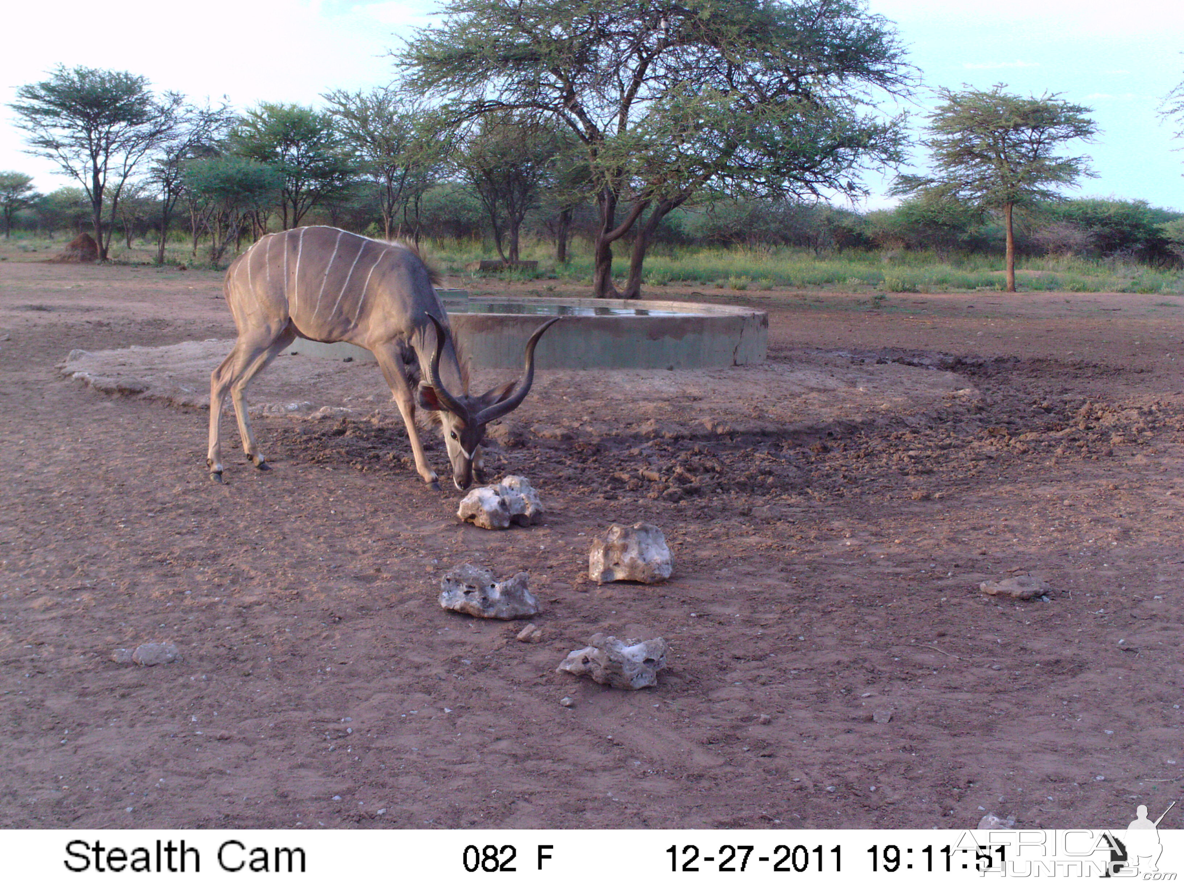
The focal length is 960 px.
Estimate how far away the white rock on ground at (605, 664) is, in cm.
332.2
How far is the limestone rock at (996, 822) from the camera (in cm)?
251.0
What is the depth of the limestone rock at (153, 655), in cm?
341.0
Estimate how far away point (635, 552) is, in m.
4.371
